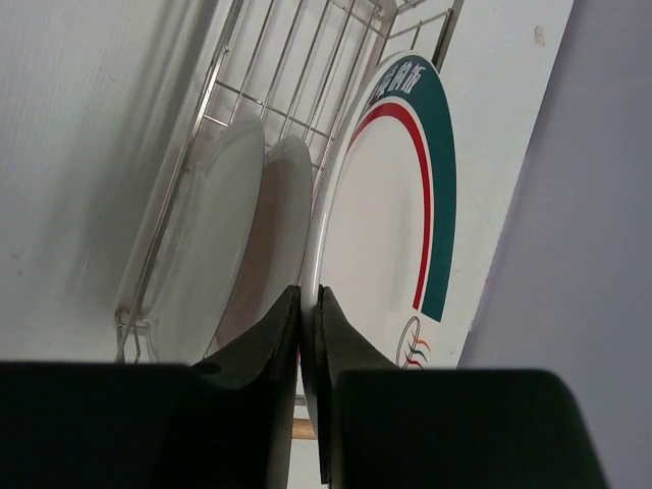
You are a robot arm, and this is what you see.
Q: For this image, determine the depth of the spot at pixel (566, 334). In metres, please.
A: Looks like 0.536 metres.
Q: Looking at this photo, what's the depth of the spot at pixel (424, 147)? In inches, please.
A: Looks like 9.3 inches.
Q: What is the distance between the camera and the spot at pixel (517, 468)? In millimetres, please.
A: Roughly 30 millimetres.
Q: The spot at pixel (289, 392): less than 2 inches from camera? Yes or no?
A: no
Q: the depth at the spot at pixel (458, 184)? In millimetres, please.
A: Approximately 578 millimetres.
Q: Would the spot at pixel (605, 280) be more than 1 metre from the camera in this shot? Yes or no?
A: no
